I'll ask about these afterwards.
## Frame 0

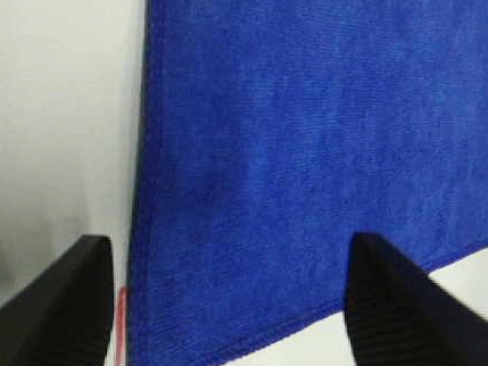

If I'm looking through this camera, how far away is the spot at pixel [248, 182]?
Close to 6.9in.
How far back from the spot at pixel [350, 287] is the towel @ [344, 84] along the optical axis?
Around 3.2in, I think.
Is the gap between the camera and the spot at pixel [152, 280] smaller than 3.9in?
no
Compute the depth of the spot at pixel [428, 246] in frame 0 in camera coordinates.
The spot at pixel [428, 246] in frame 0 sits about 10.7in away.
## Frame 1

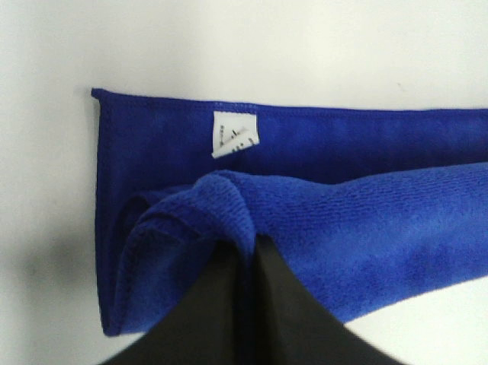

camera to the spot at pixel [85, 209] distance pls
Maybe 7.1in.
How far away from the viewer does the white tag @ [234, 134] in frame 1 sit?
8.0in or so.
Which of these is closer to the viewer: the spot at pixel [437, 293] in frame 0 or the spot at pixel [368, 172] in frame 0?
The spot at pixel [437, 293] in frame 0 is closer.
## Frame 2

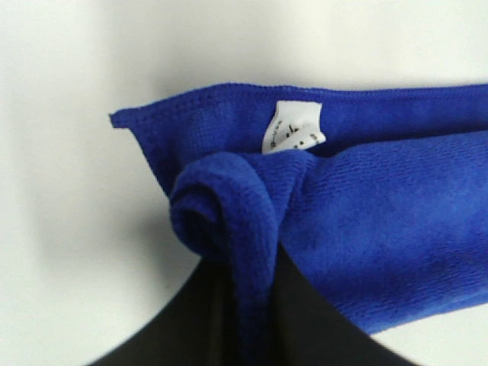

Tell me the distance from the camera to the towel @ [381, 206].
Estimated at 5.9in.
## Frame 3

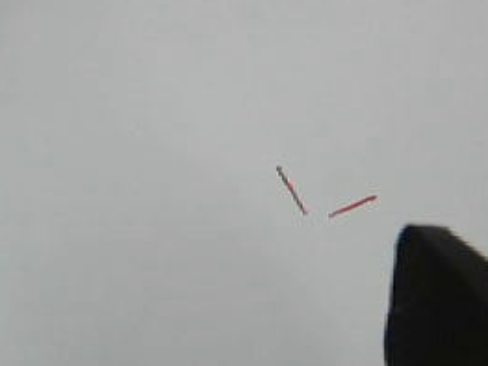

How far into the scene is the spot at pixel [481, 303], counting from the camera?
I'd estimate 4.0in.
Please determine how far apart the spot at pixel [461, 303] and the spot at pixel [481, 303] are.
They're about 0.1in apart.
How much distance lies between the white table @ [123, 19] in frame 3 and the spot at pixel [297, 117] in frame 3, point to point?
Roughly 4.4in in a straight line.
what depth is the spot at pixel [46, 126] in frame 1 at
I'd say 6.9in.
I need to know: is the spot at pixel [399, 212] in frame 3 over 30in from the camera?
no
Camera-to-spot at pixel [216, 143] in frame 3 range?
Close to 17.2in.
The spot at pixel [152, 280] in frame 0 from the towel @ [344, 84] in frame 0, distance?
Roughly 4.0in in a straight line.
